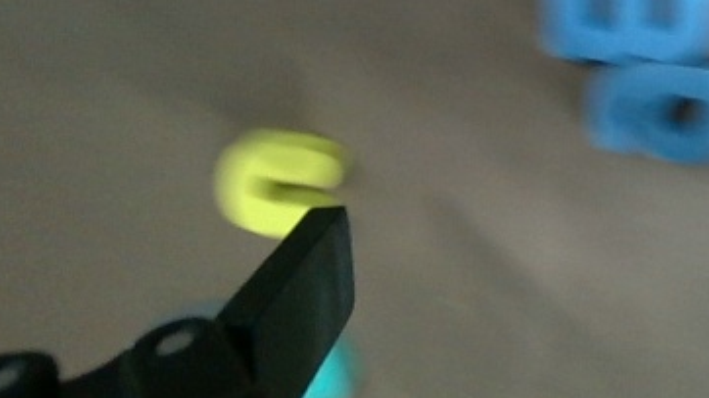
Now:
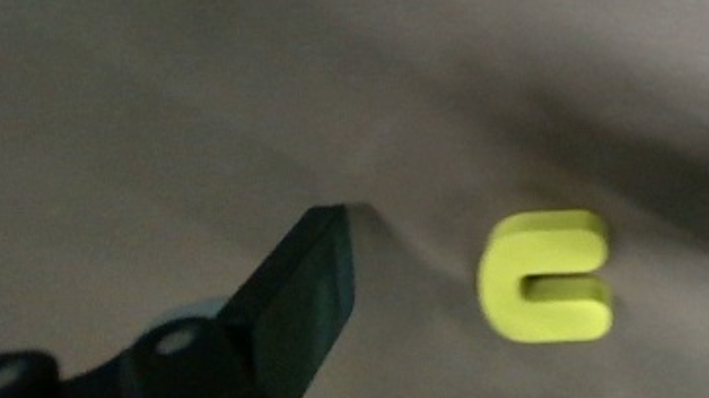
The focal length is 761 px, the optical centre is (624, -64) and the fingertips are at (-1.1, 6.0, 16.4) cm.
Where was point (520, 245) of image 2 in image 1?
[272, 157]
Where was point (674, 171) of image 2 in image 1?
[404, 120]
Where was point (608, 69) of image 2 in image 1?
[360, 29]
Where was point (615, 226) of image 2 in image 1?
[354, 156]
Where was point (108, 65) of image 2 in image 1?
out of view
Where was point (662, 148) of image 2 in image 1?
[397, 99]
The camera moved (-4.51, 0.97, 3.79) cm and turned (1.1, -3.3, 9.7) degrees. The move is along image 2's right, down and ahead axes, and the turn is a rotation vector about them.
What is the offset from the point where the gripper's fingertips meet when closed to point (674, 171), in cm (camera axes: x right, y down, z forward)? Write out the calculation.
Same point in image 1: (404, 120)
Lens distortion: small
Corrected for the turn = (404, 120) rotated by (-1.1, 3.3, -9.7) degrees = (484, 163)
Shift in x = 484 - 674 = -190 px
Pixels from centre = 484 - 624 = -140 px
Depth = (focal length * move right - pixels from centre * move ahead) / shift = (761 * (-4.51) - (-140) * 3.79) / (-190) = (-3432.11 - (-530.6)) / (-190) = -2901.51 / (-190) = 15.3 cm
Right of the camera = (x - centre x) * depth / focal length = (674 - 624) * 15.3 / 761 = 1.0 cm
Down from the camera = (y - centre y) * depth / focal length = (171 - (-64)) * 15.3 / 761 = 4.7 cm
Offset = (right, down, depth) - fingertips = (1.0, 4.7, 15.3) - (-1.1, 6.0, 16.4) = (2.1, -1.3, -1.1) cm
Between the fingers? maybe
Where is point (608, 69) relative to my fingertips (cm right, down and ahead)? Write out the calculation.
Same point in image 1: (360, 29)
Lens distortion: small
Corrected for the turn = (360, 29) rotated by (-1.1, 3.3, -9.7) degrees = (428, 81)
Shift in x = 428 - 608 = -180 px
Pixels from centre = 428 - 624 = -196 px
Depth = (focal length * move right - pixels from centre * move ahead) / shift = (761 * (-4.51) - (-196) * 3.79) / (-180) = (-3432.11 - (-742.84)) / (-180) = -2689.27 / (-180) = 14.9 cm
Right of the camera = (x - centre x) * depth / focal length = (608 - 624) * 14.9 / 761 = -0.3 cm
Down from the camera = (y - centre y) * depth / focal length = (69 - (-64)) * 14.9 / 761 = 2.6 cm
Offset = (right, down, depth) - fingertips = (-0.3, 2.6, 14.9) - (-1.1, 6.0, 16.4) = (0.8, -3.4, -1.5) cm
Between the fingers? no
